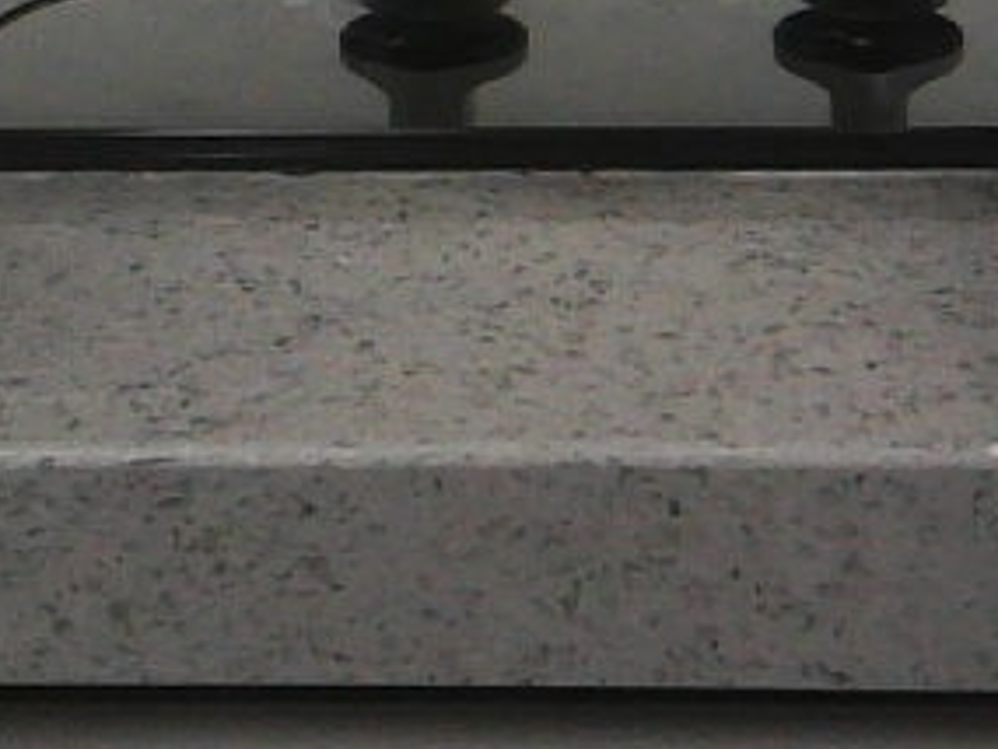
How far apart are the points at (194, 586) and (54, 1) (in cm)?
65.6
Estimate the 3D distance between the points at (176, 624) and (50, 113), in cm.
66.3
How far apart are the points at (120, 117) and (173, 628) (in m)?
0.66
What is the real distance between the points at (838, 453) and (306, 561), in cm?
7.5
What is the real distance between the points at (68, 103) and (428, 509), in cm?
68.1
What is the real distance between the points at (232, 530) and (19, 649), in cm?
3.8
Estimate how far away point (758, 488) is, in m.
0.23
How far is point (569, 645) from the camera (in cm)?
24.3
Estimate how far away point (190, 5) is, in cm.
84.5
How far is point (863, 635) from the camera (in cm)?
24.2
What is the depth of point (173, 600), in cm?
24.1
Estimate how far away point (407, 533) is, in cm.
23.6
